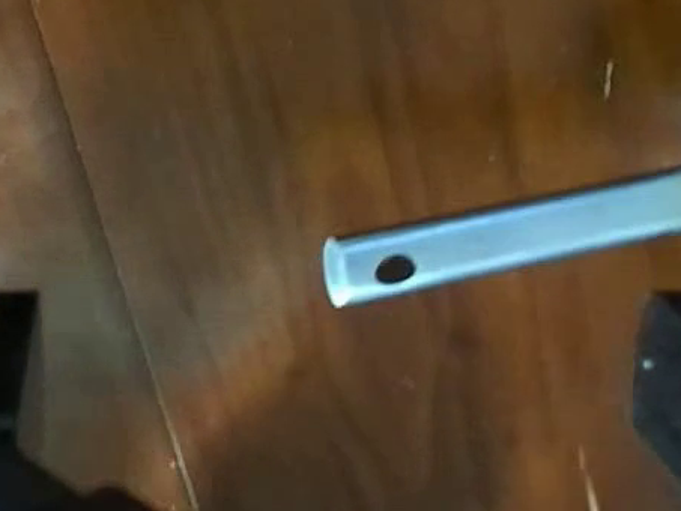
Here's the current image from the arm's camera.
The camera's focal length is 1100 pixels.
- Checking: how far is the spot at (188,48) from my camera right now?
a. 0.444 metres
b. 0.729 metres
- a.
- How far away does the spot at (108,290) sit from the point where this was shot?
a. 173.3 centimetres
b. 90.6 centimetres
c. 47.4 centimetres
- c.
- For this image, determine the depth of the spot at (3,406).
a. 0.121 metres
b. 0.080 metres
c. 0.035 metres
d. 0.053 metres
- a.
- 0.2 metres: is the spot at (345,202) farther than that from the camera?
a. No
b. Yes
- b.
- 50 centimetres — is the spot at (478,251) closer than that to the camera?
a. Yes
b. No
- a.
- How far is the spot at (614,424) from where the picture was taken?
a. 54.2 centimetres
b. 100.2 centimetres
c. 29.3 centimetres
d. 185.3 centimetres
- a.
